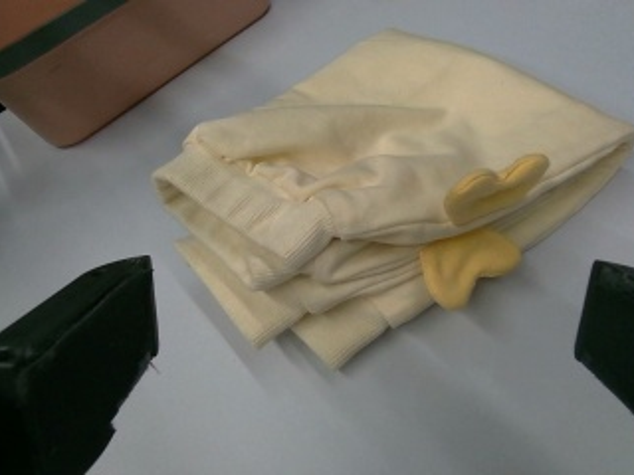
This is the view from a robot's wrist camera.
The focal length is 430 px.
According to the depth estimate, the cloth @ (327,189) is 18.0 cm from the camera.
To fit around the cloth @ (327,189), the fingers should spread 19.8 cm.
